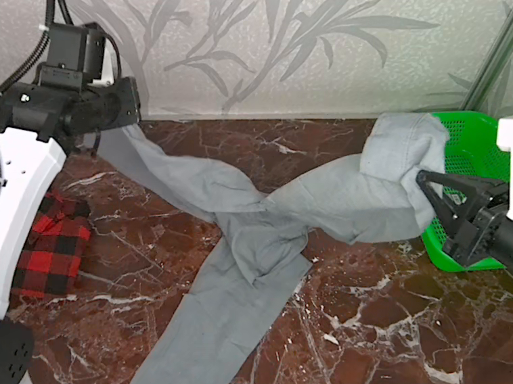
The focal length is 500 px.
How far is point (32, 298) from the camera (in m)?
0.948
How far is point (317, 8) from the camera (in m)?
1.064
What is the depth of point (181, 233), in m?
1.044
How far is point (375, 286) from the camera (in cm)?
96.7
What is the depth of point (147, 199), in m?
1.097
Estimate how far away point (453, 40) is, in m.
1.128
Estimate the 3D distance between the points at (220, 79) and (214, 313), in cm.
56.2
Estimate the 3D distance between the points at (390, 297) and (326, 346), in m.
0.164
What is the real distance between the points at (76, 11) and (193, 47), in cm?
26.6
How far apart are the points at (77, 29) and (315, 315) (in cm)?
66.4
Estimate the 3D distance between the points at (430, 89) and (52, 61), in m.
0.996
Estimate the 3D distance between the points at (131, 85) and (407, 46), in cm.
74.7
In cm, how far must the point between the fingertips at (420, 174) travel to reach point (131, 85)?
38.4
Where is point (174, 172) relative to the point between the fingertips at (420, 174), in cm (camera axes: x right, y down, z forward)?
-28.8, 0.3, 27.5
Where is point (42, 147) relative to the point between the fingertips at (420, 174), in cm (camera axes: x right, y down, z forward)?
-40.1, -2.8, -4.7
